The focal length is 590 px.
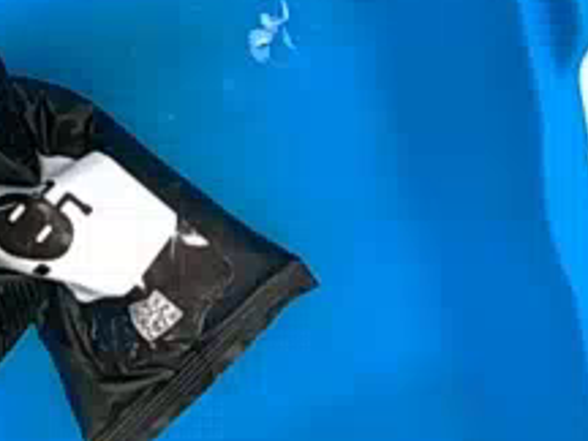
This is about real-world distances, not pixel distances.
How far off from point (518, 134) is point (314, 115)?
0.226 ft

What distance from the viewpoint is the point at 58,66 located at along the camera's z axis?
0.593ft

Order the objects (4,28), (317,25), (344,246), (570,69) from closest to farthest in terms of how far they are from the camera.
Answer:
(570,69)
(4,28)
(317,25)
(344,246)

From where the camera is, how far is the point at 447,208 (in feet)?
0.693

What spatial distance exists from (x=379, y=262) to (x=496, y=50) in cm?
9.2

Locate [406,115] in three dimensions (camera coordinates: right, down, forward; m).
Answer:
(0.039, -0.037, 0.209)

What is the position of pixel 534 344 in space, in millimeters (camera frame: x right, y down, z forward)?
(77, 40, 200)

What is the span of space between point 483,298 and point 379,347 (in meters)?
0.044

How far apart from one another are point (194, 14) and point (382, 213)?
97 millimetres

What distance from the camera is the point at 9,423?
0.669ft

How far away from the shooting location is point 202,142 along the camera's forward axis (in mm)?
199

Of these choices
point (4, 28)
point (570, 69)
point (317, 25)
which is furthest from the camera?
point (317, 25)

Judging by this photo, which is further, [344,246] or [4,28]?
[344,246]

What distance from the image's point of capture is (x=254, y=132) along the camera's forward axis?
0.202 meters

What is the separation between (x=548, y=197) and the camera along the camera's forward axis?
0.544 feet

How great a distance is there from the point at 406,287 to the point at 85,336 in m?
0.126

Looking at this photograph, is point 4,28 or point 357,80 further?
point 357,80

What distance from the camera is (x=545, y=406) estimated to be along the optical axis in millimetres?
209

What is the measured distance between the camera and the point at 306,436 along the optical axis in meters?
0.237

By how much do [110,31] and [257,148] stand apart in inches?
2.45

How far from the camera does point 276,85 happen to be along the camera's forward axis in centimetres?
20.1

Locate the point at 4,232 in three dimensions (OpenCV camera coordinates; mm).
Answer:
(-68, 3, 132)

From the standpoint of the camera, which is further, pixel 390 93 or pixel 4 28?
pixel 390 93
